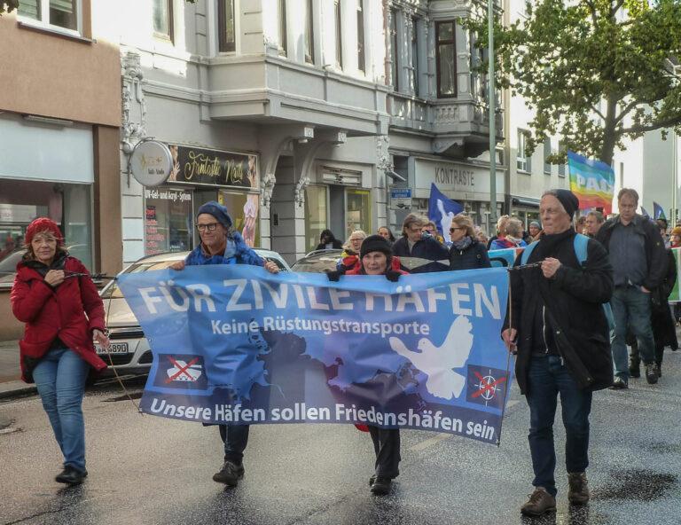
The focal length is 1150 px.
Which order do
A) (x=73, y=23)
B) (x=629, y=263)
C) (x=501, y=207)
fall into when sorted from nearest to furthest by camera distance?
(x=629, y=263), (x=73, y=23), (x=501, y=207)

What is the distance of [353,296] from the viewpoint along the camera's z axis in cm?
718

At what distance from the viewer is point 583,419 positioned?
6.48 meters

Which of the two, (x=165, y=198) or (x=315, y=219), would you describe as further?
(x=315, y=219)

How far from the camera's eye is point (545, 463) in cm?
640

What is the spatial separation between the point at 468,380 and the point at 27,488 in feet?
9.47

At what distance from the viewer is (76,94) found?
758 inches

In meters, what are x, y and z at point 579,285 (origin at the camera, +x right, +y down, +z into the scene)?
(1.30, 0.12, 6.23)

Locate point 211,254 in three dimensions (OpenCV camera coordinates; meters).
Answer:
(-0.83, -0.05, 7.41)

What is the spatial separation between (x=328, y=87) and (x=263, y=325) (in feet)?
60.1

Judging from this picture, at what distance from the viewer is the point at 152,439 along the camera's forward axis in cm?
906

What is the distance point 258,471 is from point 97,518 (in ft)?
4.85

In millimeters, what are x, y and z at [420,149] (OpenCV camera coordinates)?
(2316, -3263, 33062)

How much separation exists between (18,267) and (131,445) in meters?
1.86

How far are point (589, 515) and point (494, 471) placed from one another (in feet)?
4.21

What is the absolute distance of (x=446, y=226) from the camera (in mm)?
20594

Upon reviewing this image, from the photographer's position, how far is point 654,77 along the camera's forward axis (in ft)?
106

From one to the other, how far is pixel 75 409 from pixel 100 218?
12862mm

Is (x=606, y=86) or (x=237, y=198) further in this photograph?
(x=606, y=86)

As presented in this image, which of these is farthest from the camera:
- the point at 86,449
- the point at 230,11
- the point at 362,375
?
the point at 230,11

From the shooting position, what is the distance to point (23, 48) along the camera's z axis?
1820 centimetres

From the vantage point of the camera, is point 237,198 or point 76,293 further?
point 237,198

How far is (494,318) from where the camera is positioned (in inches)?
265
